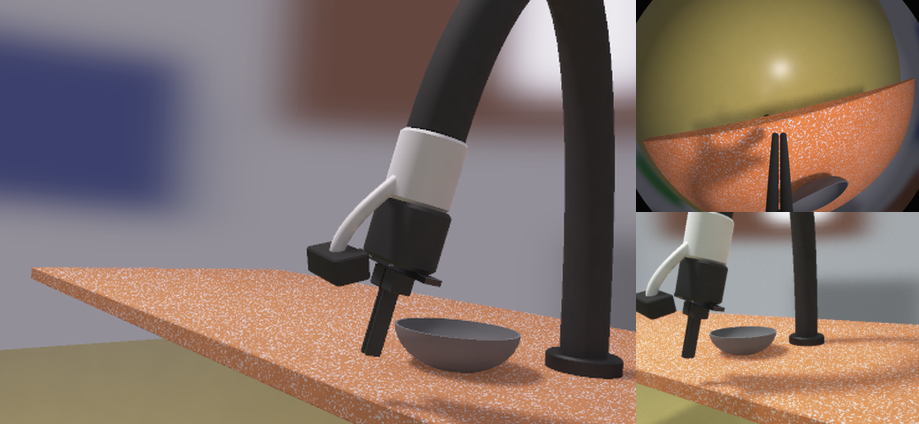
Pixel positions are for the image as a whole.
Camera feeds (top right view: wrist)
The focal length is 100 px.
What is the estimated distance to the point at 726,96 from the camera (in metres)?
0.981

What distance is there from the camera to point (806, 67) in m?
1.036

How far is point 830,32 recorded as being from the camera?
0.964m

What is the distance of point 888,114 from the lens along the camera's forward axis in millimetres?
178

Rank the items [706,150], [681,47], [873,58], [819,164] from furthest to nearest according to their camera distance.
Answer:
[873,58] → [681,47] → [819,164] → [706,150]

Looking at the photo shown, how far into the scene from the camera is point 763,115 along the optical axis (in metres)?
1.090

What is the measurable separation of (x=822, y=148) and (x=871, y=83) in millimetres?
2028

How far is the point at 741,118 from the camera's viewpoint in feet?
3.473

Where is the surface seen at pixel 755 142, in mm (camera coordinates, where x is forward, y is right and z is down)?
(125, -28, 48)

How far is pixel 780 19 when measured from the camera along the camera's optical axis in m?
0.857

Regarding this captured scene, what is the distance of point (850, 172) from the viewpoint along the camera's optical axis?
7.78 inches

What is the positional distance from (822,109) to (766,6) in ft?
4.448

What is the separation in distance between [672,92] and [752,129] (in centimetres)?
156.1

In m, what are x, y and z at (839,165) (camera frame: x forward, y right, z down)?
(0.172, 0.140, 0.134)

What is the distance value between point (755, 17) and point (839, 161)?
1331mm

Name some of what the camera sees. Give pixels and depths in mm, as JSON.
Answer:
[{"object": "bowl", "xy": [819, 196], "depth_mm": 177}]

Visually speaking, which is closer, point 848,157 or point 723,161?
point 723,161

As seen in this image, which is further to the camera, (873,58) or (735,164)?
(873,58)
